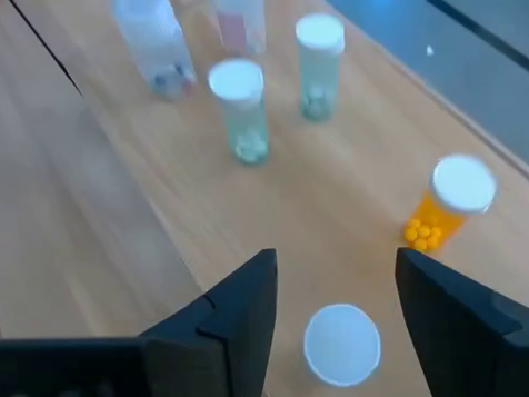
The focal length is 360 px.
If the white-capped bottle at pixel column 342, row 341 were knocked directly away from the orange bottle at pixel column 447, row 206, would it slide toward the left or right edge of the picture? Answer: left
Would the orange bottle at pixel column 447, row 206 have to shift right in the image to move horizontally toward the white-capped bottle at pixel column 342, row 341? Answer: no
